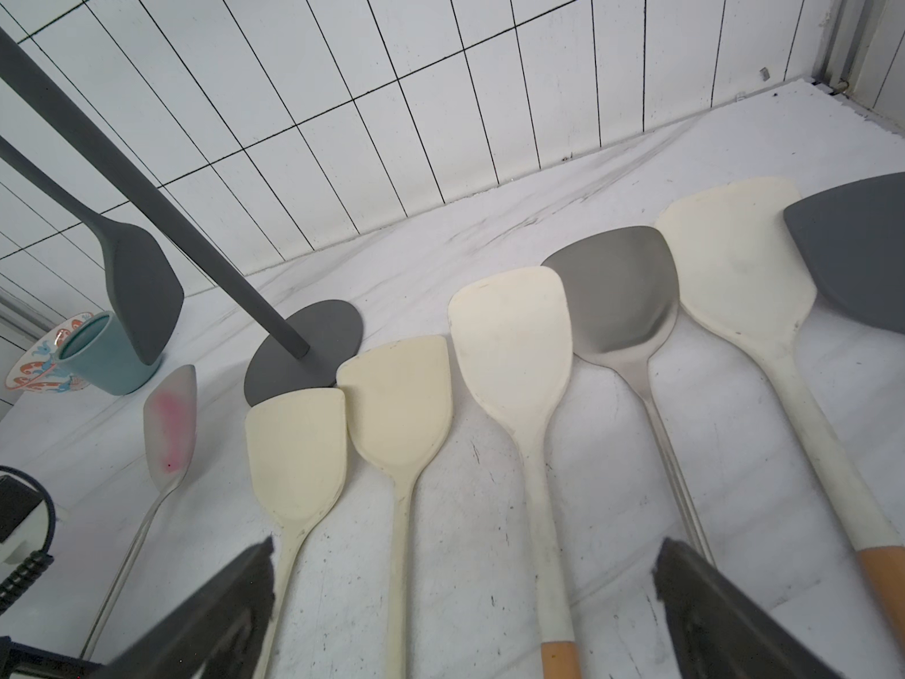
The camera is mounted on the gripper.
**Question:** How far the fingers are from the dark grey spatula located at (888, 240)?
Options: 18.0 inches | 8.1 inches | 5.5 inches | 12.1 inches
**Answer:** 12.1 inches

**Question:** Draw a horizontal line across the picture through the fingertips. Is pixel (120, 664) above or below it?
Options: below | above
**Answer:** below

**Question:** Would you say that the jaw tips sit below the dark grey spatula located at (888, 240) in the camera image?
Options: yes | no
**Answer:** yes

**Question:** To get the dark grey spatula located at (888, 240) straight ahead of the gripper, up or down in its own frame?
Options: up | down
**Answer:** up

